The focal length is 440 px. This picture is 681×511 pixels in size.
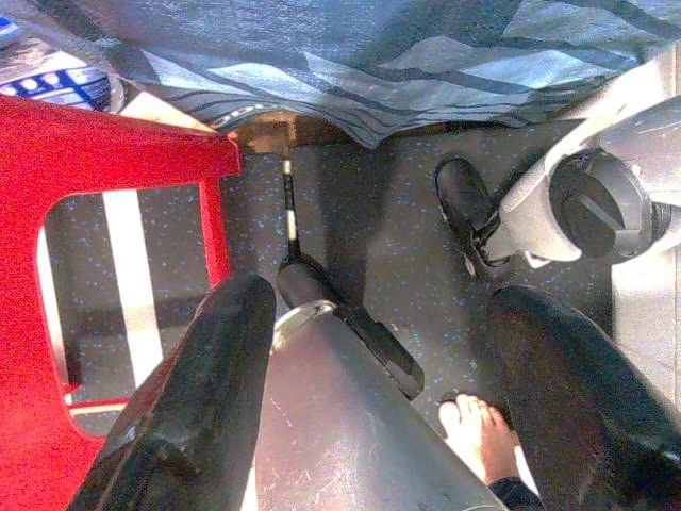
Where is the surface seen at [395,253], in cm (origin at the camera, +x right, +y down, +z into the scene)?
(8.1, 0.1, 67.0)

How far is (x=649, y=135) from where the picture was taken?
25.2 centimetres

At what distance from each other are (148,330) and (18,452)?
400mm

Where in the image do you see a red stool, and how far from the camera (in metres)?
(86, 149), 0.296 metres

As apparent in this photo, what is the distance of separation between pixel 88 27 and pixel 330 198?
40.4 centimetres

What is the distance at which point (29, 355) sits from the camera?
267 millimetres

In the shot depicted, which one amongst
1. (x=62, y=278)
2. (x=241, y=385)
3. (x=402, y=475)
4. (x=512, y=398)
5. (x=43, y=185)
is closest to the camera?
(x=241, y=385)

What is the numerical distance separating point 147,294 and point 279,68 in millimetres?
451

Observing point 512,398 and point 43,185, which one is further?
point 43,185

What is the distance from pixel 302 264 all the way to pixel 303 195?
4.09 inches

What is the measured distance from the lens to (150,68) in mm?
338

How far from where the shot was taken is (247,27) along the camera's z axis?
0.257 metres

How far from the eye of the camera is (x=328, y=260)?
2.187 ft

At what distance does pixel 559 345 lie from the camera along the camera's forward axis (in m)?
0.072

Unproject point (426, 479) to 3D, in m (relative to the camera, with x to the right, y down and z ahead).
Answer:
(0.023, 0.064, 0.121)

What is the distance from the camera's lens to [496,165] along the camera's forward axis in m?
0.661

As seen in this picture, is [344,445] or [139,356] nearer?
[344,445]

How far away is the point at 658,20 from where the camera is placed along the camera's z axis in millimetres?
305
